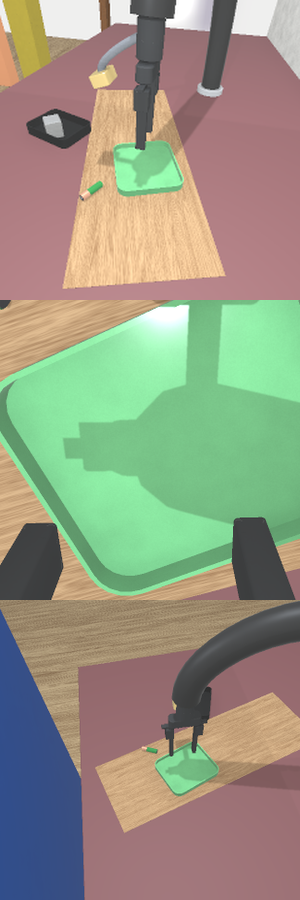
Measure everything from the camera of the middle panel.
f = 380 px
From point <128, 463> to the tray at pixel <187, 431> it is 4 cm.
From where the picture was taken, the tray at pixel <187, 431> is about 20 cm away.
The picture puts point <73, 304> at a depth of 18 cm.
